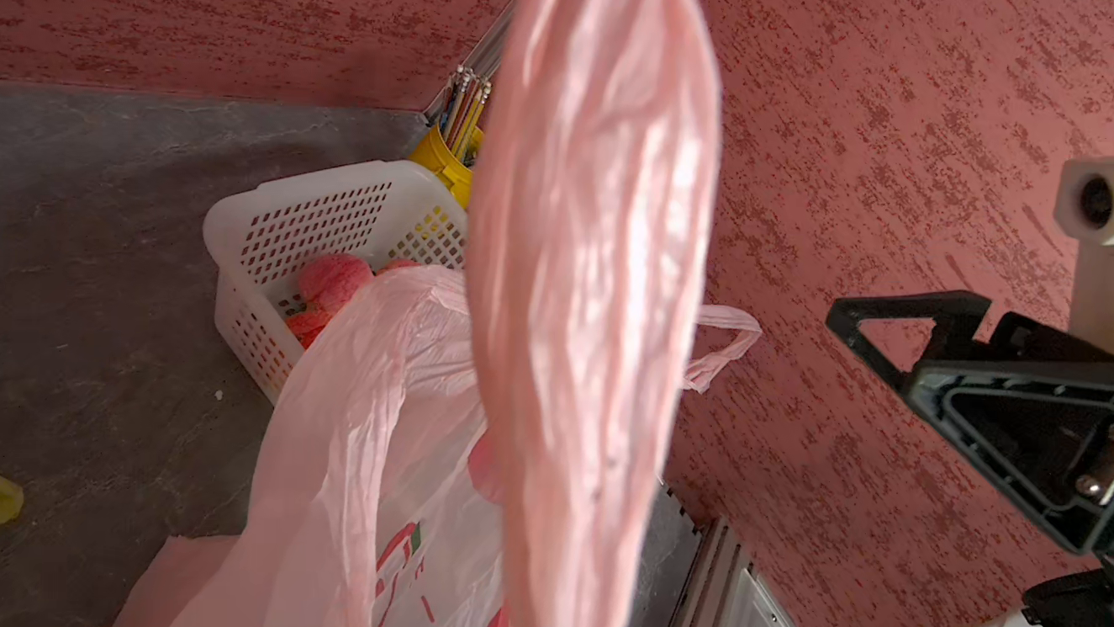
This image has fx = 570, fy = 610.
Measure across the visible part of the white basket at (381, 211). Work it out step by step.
True size ≈ 23.6 cm
Opposite edges: (216, 324), (426, 171)
Apparent size = √((426 - 216)² + (324 - 171)²) = 260 px
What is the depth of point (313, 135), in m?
0.663
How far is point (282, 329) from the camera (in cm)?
37.6
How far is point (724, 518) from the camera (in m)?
0.840
